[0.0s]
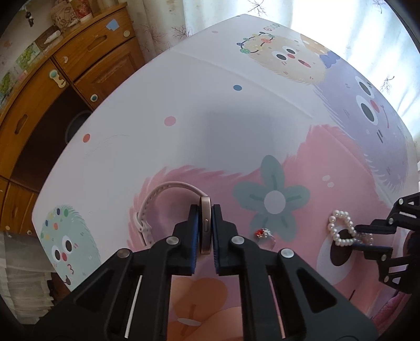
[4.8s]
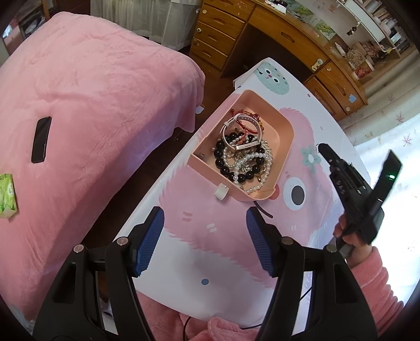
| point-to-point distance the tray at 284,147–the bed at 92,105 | 0.523 m |
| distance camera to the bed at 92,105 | 0.369 m |
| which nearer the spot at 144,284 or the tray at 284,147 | the spot at 144,284 |
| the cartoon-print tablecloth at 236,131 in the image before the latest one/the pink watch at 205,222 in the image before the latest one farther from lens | the cartoon-print tablecloth |
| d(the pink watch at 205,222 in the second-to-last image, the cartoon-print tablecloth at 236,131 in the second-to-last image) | 0.096 m |
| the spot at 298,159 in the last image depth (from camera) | 0.320 m |
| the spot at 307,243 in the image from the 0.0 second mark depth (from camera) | 0.116 m |
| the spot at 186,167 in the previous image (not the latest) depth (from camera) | 0.146 m |
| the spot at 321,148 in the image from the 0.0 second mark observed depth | 0.149 m |
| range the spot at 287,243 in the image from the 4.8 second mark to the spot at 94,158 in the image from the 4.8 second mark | 0.461 m |
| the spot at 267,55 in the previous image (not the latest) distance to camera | 0.210 m |
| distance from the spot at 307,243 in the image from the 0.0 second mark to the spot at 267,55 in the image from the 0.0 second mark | 0.273 m |
